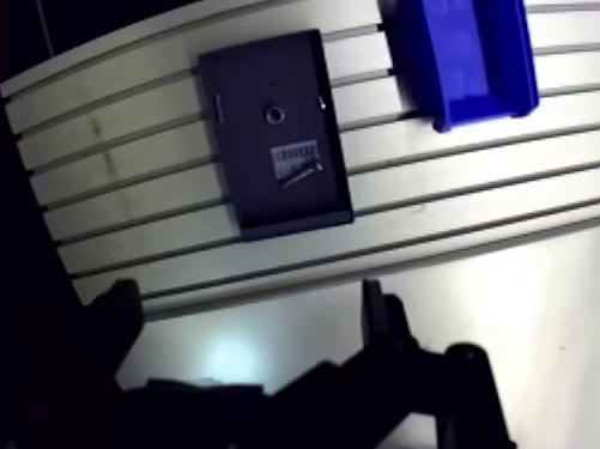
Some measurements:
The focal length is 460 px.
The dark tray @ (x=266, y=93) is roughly 12.7 centimetres across.
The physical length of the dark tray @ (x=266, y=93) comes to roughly 20.8 centimetres.
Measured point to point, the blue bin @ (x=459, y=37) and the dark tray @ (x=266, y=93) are 21.7 centimetres apart.
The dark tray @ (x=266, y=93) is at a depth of 46.3 centimetres.
